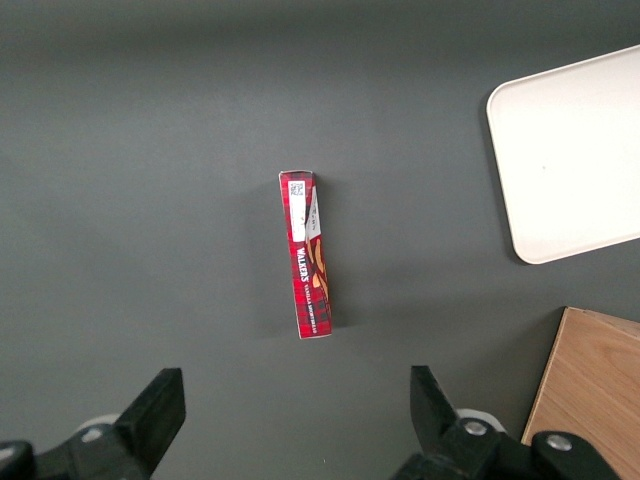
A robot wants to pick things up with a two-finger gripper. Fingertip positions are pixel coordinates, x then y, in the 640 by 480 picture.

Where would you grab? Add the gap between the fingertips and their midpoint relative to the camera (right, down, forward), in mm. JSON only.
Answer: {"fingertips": [[284, 256], [319, 253]], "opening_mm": 45, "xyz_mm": [-27, 12, 502]}

